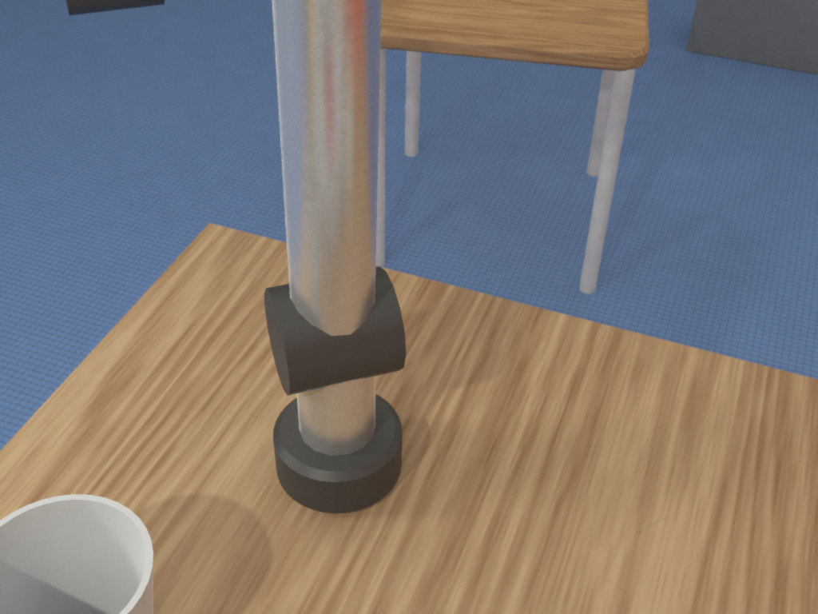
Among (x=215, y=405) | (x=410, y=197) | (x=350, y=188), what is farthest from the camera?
(x=410, y=197)

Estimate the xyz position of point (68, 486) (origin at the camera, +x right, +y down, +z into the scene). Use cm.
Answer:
(-19.4, 10.2, 57.1)

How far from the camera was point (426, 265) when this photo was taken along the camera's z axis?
1822mm

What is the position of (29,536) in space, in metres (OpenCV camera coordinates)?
(-0.174, 0.105, 0.460)

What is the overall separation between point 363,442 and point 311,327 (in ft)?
0.306

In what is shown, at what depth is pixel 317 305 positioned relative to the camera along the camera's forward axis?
18.68 inches

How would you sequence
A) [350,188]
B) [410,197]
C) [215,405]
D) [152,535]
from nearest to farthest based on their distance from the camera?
[350,188]
[152,535]
[215,405]
[410,197]

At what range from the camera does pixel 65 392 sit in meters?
0.627

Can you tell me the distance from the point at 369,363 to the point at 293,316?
0.148ft

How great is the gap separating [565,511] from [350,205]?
23.4 centimetres

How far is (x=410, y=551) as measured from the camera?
54.2 centimetres

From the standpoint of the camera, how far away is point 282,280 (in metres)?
0.714

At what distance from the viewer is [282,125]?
418mm

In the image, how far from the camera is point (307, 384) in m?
0.497

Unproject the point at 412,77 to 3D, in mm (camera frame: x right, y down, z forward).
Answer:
(7, -451, 1980)

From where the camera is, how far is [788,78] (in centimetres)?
238.9

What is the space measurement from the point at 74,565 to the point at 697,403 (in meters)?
0.378

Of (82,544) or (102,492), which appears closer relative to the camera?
(82,544)

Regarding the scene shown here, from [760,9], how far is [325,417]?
7.093 feet

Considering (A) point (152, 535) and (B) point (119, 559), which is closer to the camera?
(B) point (119, 559)

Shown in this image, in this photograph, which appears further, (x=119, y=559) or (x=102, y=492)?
(x=102, y=492)

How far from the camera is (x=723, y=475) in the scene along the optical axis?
1.923ft

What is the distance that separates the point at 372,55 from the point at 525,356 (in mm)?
311
